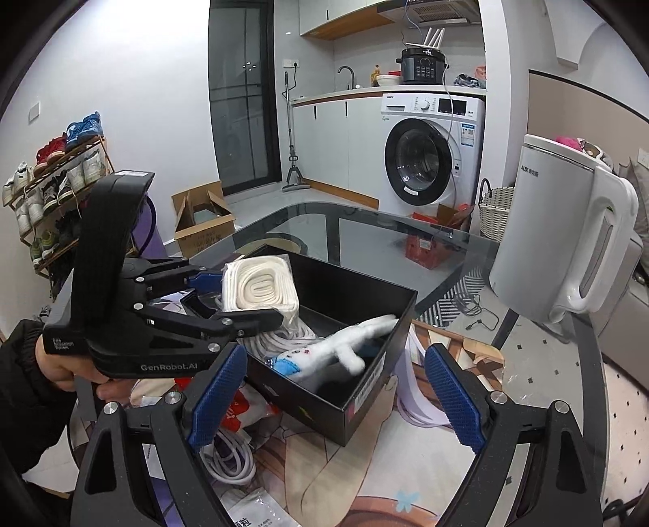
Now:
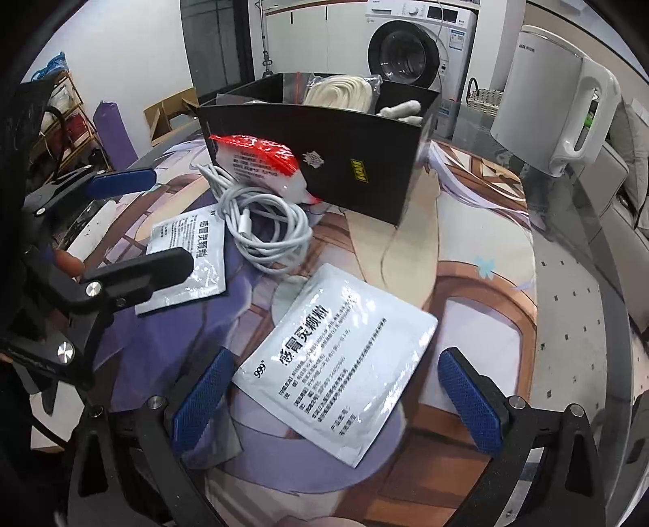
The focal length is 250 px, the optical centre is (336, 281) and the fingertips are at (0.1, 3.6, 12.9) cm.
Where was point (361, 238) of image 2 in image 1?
[294, 467]
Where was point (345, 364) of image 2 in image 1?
out of view
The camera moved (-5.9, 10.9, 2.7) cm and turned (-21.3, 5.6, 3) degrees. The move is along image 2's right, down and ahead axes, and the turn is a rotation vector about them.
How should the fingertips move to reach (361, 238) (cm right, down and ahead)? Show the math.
Match in image 1: (294, 467)
Lens distortion: too large to triangulate
Depth by eye ≈ 15.9 cm
Right of the camera = (x - centre x) × depth / focal length = (361 - 336) × 15.9 / 250 = 1.6 cm
Down from the camera = (y - centre y) × depth / focal length = (238 - 281) × 15.9 / 250 = -2.7 cm
From the fingertips = (right, down, depth) - fingertips = (1.6, -2.7, 15.9) - (0.1, 3.6, 12.9) = (1.5, -6.3, 3.0) cm
Would closing now pinch that exact spot? no
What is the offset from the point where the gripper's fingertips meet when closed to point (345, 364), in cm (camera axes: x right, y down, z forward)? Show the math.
Match in image 1: out of view, so can't triangulate
Depth by eye ≈ 11.1 cm
Right of the camera ≈ 0.4 cm
Down from the camera ≈ 3.9 cm
From the fingertips = (right, down, depth) - fingertips = (0.4, 3.9, 11.1) - (0.1, 3.6, 12.9) = (0.3, 0.3, -1.8) cm
Would closing now pinch that exact spot? yes
